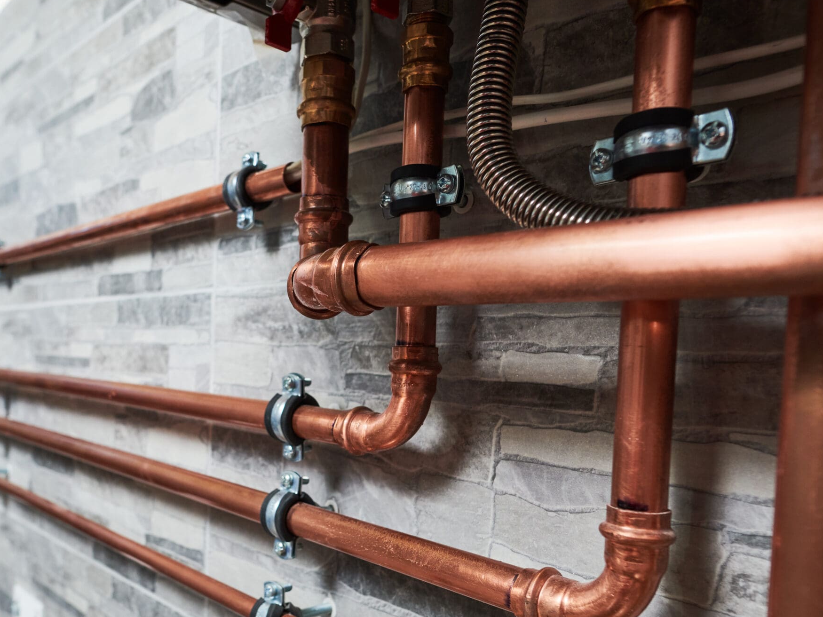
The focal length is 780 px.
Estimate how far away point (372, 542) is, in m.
0.447
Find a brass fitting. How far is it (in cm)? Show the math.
Position in the image: (327, 91)
Opposite edges: (327, 54), (327, 121)
Span in pixels = 121 - 54 = 67 px
Physical span: about 3.8 cm
Distance from the camera = focal length * physical span / span in pixels = 780 * 3.8 / 67 = 44.2 cm
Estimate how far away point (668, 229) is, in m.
0.277
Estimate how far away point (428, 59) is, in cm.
41.4
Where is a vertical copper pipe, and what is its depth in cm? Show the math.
Position in the image: (651, 316)
Opposite edges: (637, 508), (669, 6)
Span in pixels = sqrt((669 - 637)^2 + (508 - 6)^2) = 503 px
Physical span: about 21.3 cm
Distance from the camera = focal length * physical span / span in pixels = 780 * 21.3 / 503 = 33.0 cm
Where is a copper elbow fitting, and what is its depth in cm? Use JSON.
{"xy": [606, 589], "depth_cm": 33.4}
